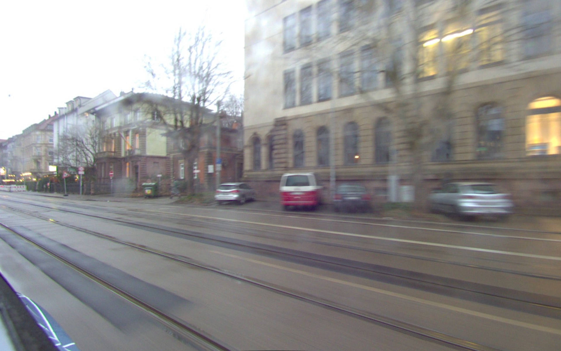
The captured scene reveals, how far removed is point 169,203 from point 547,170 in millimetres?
23442

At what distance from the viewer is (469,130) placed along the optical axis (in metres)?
15.7

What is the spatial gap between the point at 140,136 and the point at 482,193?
39.5 m

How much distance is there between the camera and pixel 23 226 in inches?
396

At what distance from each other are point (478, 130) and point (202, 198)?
59.4 ft

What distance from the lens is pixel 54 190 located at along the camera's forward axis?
45273 millimetres

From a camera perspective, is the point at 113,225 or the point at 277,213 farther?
the point at 277,213

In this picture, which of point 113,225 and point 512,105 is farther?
point 512,105

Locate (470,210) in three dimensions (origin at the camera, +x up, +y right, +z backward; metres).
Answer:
(-1.26, 6.97, -10.44)

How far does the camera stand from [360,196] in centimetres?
1333

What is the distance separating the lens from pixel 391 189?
18.1 metres

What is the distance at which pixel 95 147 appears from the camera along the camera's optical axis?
41.6 metres

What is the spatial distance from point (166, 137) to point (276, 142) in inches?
749

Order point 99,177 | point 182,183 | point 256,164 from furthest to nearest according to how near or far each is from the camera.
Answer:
point 99,177 > point 182,183 > point 256,164

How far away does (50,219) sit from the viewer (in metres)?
12.0

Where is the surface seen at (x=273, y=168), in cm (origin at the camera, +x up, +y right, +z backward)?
(50, -28, -2604)

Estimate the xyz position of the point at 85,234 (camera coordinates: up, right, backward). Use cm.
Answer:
(-172, -565, -863)

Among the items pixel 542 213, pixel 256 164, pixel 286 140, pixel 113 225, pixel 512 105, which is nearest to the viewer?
pixel 113 225

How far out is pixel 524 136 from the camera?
46.7 ft

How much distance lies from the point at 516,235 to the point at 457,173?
8759 mm

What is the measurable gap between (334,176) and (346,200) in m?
7.26

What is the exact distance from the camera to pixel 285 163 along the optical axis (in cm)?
2357

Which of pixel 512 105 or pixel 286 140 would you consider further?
pixel 286 140
